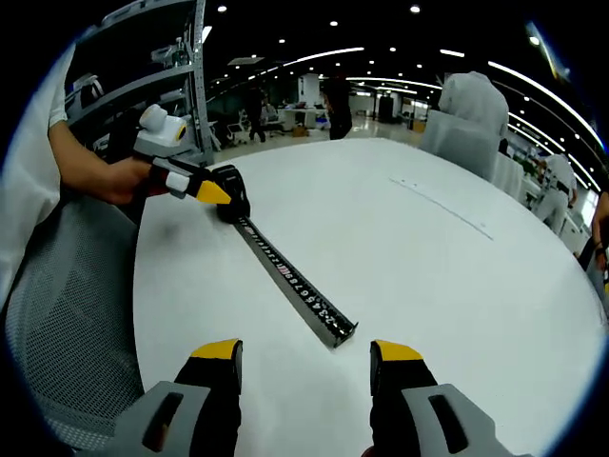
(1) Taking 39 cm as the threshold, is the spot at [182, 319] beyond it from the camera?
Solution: Nope
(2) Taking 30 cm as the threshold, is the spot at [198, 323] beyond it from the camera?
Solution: Nope
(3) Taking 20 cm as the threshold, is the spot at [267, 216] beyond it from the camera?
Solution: Yep
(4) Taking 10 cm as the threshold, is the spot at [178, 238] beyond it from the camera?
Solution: Yep
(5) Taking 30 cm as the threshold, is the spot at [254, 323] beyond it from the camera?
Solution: Nope
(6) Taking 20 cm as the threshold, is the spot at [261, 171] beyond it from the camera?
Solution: Yep
